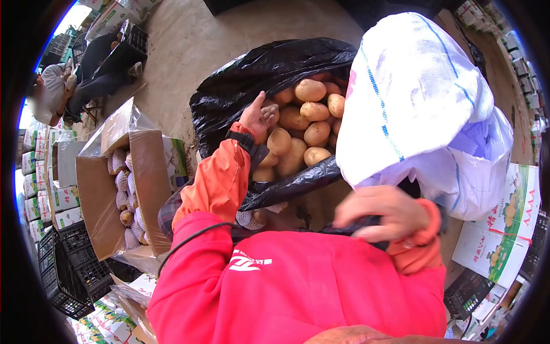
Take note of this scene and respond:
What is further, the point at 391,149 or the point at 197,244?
the point at 391,149

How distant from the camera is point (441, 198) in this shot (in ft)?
0.61

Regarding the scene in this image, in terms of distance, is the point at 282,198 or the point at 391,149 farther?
the point at 282,198

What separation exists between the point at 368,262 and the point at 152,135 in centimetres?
72.0

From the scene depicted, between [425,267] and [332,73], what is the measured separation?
1.863ft

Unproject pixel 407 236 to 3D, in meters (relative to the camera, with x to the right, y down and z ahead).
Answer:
(0.148, 0.079, 0.166)

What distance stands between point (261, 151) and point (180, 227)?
9.82 inches

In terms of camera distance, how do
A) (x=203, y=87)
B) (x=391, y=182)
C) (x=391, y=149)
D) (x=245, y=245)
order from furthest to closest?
(x=203, y=87) > (x=391, y=182) > (x=245, y=245) > (x=391, y=149)

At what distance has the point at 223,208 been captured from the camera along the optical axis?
27.7 cm

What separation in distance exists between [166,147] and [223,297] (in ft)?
2.38

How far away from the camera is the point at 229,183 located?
30.3cm

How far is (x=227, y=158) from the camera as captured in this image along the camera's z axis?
31.1 cm

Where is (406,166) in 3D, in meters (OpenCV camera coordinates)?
(0.230, -0.010, 0.278)

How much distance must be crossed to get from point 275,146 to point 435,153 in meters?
0.38

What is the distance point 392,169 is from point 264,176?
1.199 ft

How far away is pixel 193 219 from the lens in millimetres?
224

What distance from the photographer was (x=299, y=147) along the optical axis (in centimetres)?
51.6

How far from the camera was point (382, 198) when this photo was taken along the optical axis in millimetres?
171

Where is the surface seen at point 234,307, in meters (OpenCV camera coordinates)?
(-0.049, 0.130, 0.126)

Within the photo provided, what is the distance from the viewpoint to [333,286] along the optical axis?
0.17 m

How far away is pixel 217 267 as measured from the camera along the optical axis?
6.72 inches

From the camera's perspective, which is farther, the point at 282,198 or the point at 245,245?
the point at 282,198

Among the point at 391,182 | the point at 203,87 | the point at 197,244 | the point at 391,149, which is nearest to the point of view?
the point at 197,244
